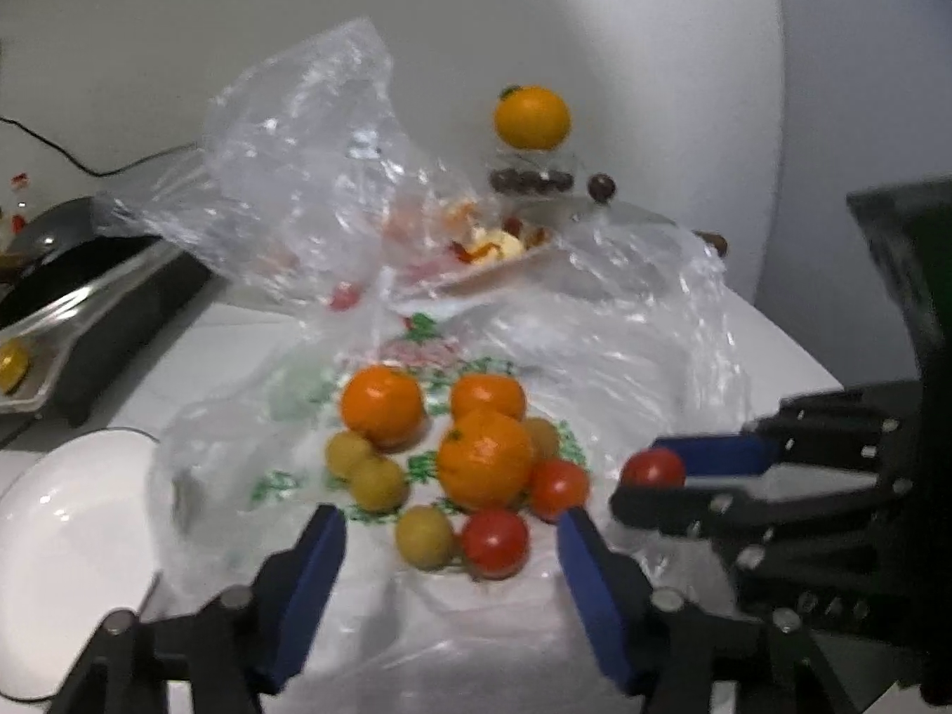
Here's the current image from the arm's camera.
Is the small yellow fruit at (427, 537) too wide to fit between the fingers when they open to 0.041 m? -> No
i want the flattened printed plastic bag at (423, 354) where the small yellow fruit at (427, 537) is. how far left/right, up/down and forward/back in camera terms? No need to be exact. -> Right: 0.01 m, down: 0.08 m, back: 0.11 m
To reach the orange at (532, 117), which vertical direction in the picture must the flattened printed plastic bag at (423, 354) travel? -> Up
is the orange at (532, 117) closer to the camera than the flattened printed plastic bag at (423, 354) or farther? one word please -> Farther
